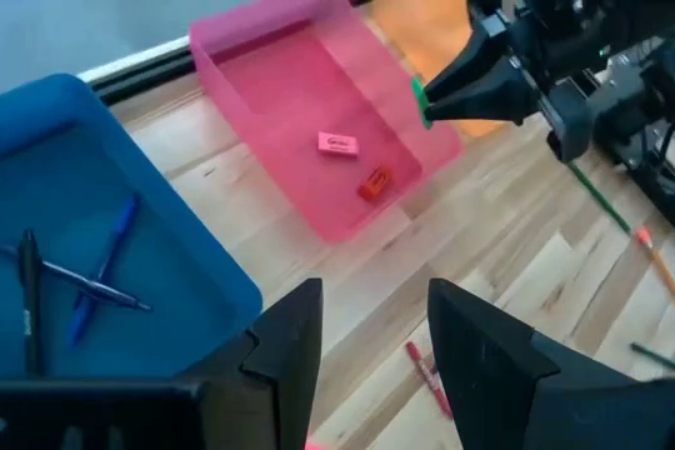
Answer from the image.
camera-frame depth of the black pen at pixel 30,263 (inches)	12.8
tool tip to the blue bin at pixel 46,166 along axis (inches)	10.1
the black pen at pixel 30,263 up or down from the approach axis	down
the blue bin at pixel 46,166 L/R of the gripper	left
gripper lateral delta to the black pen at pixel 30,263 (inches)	left: 10.4
